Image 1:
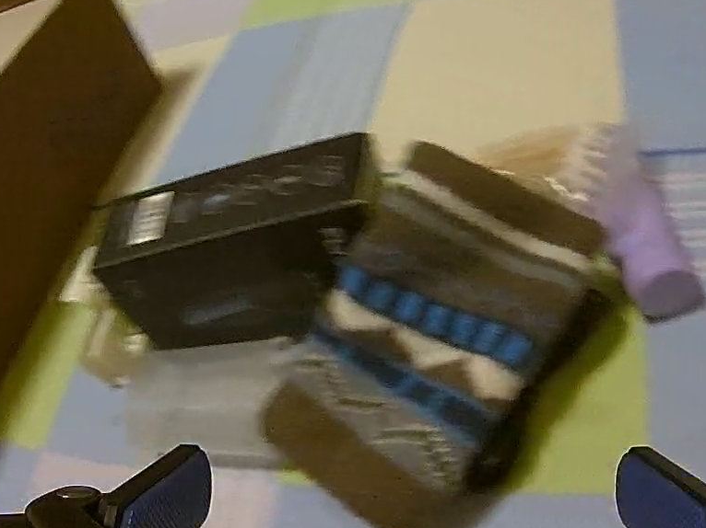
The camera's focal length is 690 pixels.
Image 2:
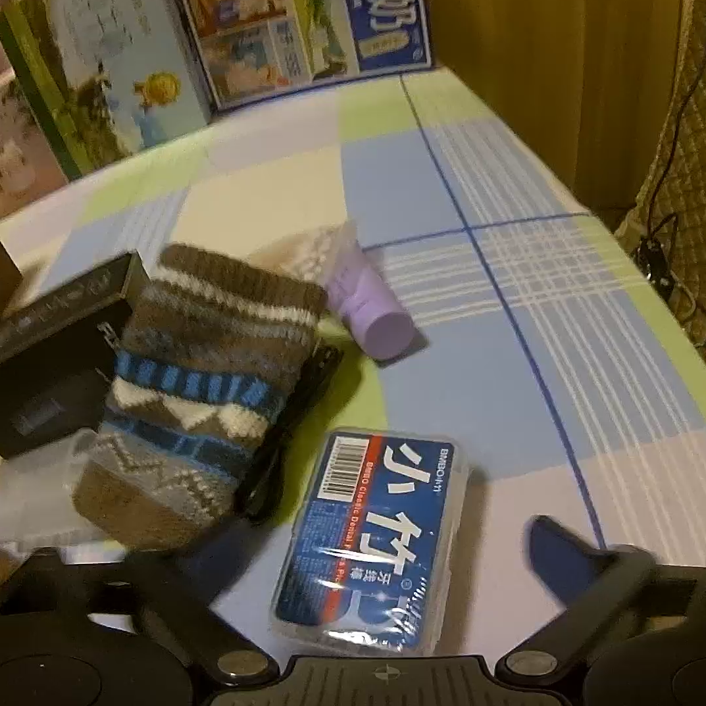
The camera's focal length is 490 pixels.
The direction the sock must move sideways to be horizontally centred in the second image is right.
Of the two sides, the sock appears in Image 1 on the right.
